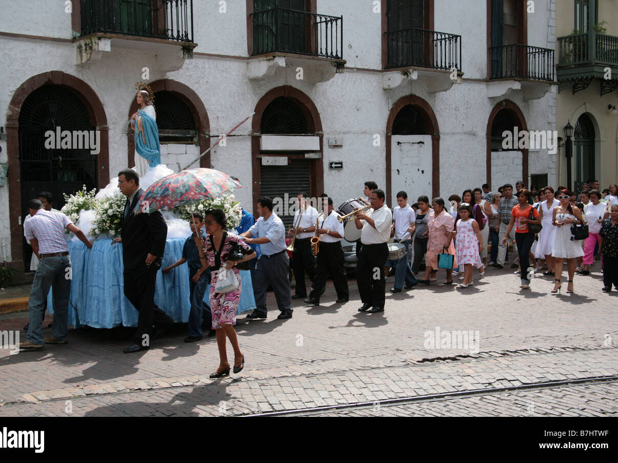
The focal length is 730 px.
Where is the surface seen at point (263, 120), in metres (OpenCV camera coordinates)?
(-1.13, -2.76, 17.96)

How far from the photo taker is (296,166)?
18.5 meters

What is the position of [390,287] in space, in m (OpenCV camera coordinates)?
(1.57, 1.08, 13.89)

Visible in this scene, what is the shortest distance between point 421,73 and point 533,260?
6688 mm

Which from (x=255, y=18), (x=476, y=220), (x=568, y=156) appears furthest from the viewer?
(x=568, y=156)

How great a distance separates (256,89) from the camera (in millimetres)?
17486

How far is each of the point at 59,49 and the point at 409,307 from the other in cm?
866

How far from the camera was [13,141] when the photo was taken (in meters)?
13.8

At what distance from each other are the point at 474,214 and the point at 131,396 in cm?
1012

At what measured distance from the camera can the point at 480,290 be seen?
43.2ft

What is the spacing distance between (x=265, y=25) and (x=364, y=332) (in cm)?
1062

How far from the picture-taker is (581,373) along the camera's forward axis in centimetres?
732

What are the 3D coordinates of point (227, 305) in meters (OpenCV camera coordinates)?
(-0.80, 0.72, 7.04)

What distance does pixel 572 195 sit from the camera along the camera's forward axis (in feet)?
52.2

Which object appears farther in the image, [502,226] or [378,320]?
[502,226]

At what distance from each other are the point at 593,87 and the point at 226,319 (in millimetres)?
22440

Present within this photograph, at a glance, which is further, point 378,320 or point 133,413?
point 378,320

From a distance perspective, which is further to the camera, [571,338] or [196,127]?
[196,127]

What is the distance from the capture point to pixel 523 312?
10789mm

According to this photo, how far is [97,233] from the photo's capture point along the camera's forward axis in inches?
362

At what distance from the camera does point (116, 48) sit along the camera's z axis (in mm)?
15000

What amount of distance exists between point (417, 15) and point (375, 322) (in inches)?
527

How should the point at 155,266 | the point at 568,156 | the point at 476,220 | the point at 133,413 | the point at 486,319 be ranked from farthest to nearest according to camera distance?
the point at 568,156 → the point at 476,220 → the point at 486,319 → the point at 155,266 → the point at 133,413
